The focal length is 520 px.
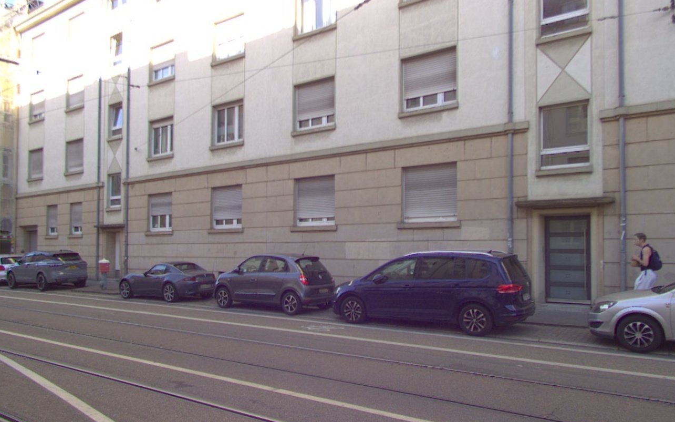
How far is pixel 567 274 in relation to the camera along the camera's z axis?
13.9m

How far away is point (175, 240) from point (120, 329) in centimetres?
1200

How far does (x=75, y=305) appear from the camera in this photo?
14.9 meters

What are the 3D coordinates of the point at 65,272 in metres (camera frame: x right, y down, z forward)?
(-11.09, 2.41, 20.39)

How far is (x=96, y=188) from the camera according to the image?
24.8m

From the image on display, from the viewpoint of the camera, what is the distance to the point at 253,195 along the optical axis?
1919cm

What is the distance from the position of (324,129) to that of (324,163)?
1.09m

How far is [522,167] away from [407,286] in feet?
16.6

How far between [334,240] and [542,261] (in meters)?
6.25

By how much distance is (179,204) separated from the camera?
21.5m

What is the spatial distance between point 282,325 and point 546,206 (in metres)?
7.37

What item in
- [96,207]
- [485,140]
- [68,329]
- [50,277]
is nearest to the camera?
[68,329]

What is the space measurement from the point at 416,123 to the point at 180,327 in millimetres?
9147

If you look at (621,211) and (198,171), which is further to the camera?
(198,171)

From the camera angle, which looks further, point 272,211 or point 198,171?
point 198,171

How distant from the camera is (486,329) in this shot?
10.4 m

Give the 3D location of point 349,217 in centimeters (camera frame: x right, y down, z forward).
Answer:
(36, 22, 1684)

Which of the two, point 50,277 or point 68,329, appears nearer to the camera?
point 68,329

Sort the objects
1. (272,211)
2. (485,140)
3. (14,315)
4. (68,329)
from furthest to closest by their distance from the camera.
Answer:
1. (272,211)
2. (485,140)
3. (14,315)
4. (68,329)

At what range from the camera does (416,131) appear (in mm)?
15798

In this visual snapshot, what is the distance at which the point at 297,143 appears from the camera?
18.2 metres

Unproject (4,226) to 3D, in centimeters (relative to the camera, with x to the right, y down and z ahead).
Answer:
(-1934, 82, 2889)

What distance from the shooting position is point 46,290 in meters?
20.2
